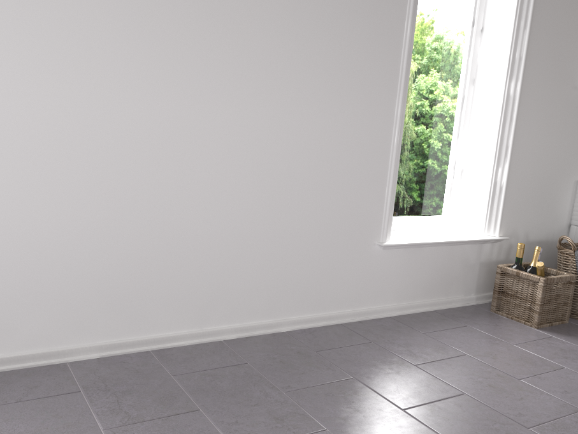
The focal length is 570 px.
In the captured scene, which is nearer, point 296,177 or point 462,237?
point 296,177

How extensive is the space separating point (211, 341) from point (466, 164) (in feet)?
5.97

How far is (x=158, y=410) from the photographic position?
1.72m

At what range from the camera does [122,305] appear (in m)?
2.07

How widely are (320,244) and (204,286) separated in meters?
0.57

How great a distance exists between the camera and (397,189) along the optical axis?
3.07 metres

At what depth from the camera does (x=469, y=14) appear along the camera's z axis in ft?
10.2

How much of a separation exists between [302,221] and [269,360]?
0.61m

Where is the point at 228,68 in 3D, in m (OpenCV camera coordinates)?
(-0.23, -0.56, 2.13)

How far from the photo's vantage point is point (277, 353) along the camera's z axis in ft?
7.31

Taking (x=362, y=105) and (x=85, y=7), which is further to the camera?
(x=362, y=105)

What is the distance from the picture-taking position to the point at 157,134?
2026mm

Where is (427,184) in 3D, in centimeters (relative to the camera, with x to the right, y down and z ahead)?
(78, -18, 319)

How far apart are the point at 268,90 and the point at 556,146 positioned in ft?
6.36

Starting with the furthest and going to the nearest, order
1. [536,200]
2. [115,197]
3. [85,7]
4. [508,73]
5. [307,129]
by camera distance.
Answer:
[536,200]
[508,73]
[307,129]
[115,197]
[85,7]

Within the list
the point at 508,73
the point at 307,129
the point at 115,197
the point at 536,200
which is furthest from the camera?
the point at 536,200

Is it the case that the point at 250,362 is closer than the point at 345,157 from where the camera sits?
Yes

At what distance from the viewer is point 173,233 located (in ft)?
6.99

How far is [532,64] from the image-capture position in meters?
3.06

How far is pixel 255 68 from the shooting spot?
2.19 m

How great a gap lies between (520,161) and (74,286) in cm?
242

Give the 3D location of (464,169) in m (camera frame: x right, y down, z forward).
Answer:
(1.00, -0.27, 3.25)

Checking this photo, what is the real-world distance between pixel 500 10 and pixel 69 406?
279 cm
